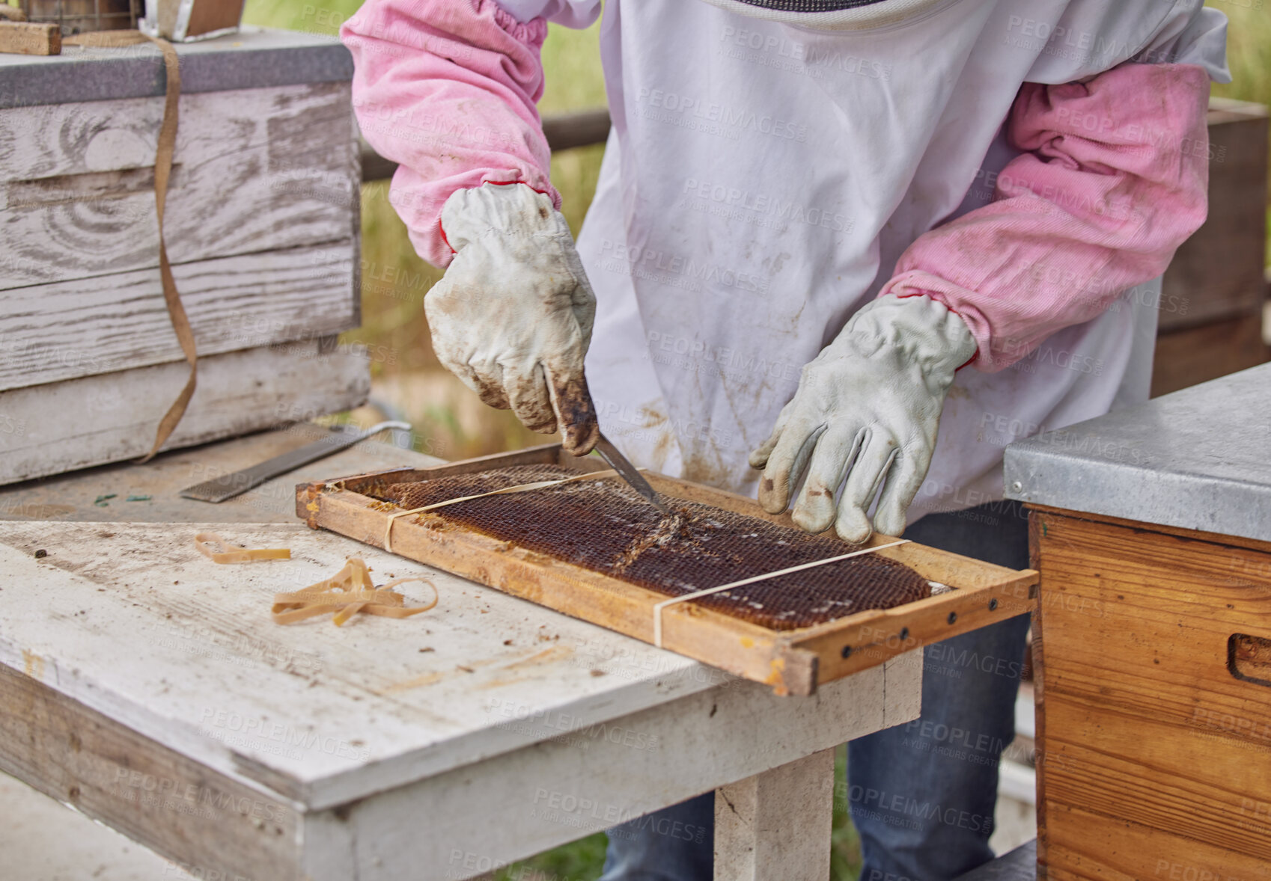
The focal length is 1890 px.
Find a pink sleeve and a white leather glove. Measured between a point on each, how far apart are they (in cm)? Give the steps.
Pink sleeve: at (1073, 209), depth ≈ 150.0 cm
White leather glove: at (515, 309), depth ≈ 142.3 cm
Offset across the image ≈ 44.6 cm
Depth offset = 150.0 − 142.3 = 7.7 cm
Straight-line distance = √(offset across the image² + depth offset²) = √(44.6² + 7.7²) = 45.3 cm
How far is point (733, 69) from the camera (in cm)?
155.5
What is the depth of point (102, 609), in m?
1.245
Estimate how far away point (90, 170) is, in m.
1.561
